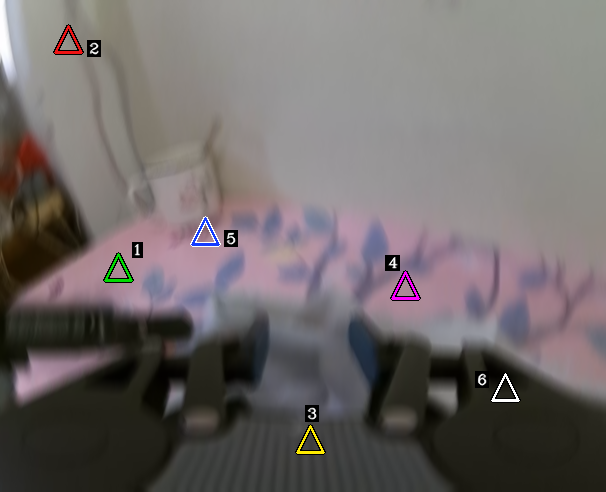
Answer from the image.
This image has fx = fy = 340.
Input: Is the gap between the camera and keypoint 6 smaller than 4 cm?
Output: no
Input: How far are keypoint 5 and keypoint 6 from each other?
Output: About 37.1 cm apart.
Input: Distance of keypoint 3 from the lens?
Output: Looks like 5.4 cm.
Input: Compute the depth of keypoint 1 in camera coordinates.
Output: Looks like 35.8 cm.
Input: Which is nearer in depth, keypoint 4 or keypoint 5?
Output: Keypoint 4 is in front.
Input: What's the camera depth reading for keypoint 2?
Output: Keypoint 2 sits about 41.7 cm away.
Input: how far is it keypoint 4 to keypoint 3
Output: I'd say 21.2 cm.
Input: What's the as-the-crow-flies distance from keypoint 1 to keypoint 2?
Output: It's about 46.4 cm.
